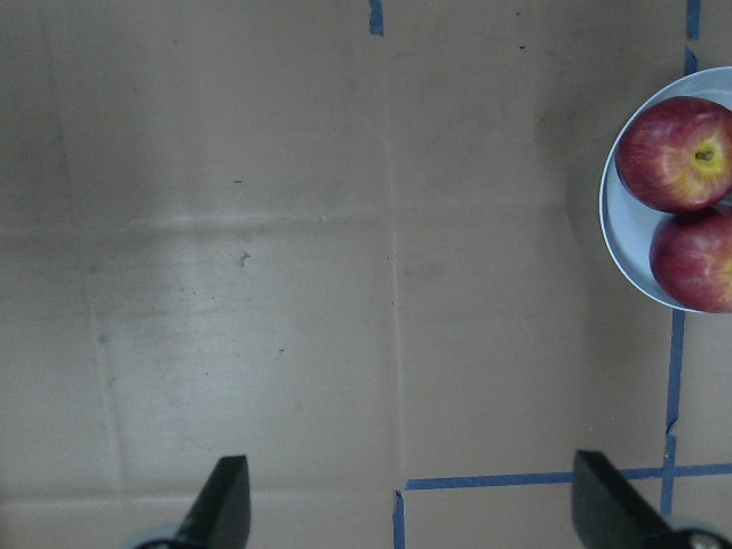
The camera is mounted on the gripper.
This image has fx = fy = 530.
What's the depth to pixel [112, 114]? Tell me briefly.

Judging by eye, pixel [112, 114] is 0.404 m from the camera.

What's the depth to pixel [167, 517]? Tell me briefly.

Judging by eye, pixel [167, 517] is 0.467 m from the camera.

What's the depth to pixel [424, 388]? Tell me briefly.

Judging by eye, pixel [424, 388] is 0.445 m from the camera.

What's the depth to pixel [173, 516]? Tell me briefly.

Judging by eye, pixel [173, 516] is 0.466 m from the camera.

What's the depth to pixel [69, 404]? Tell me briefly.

Judging by eye, pixel [69, 404] is 0.446 m from the camera.

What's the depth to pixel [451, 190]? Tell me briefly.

Judging by eye, pixel [451, 190] is 0.415 m from the camera.

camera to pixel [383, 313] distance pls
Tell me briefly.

Judging by eye, pixel [383, 313] is 0.433 m from the camera.

